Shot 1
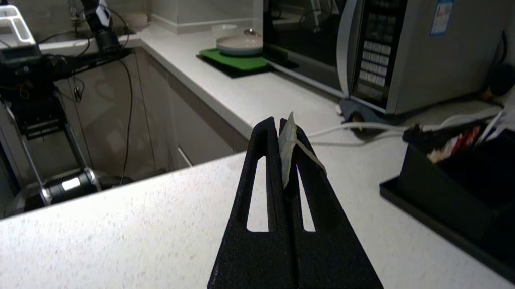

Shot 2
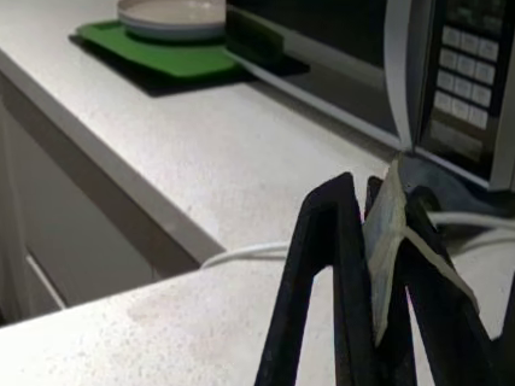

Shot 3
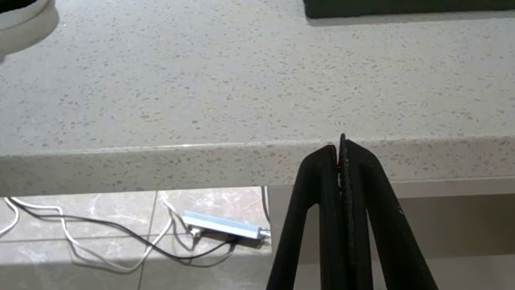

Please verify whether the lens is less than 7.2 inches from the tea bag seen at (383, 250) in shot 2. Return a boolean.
true

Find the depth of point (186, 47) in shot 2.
The distance between the lens and point (186, 47) in shot 2 is 44.6 inches.

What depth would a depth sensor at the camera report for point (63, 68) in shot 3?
Point (63, 68) in shot 3 is at a depth of 15.1 inches.

